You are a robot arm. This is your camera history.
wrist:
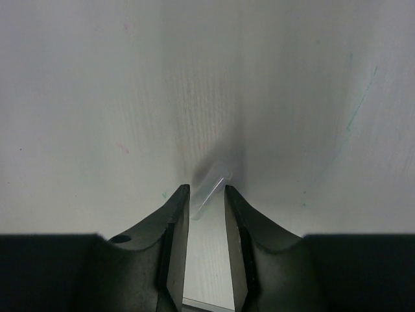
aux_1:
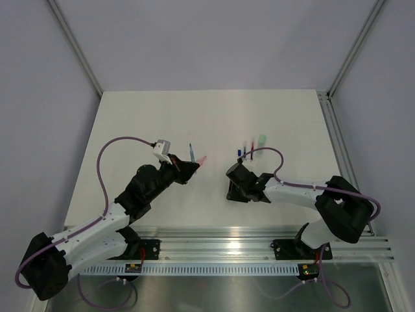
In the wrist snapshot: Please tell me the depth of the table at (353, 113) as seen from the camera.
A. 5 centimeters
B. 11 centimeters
B. 11 centimeters
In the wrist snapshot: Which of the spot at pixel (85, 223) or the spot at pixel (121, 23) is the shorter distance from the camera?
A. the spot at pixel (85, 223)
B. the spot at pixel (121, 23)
B. the spot at pixel (121, 23)
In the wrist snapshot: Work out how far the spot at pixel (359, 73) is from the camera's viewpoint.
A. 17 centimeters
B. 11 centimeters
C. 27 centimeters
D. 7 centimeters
B. 11 centimeters
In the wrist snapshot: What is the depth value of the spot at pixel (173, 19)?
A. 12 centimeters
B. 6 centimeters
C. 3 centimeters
A. 12 centimeters
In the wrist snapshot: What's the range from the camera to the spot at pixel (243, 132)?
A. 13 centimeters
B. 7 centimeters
A. 13 centimeters
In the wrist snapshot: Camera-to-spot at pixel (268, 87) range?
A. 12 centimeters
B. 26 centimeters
A. 12 centimeters
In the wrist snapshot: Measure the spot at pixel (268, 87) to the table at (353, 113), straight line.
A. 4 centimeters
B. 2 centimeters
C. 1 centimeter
A. 4 centimeters
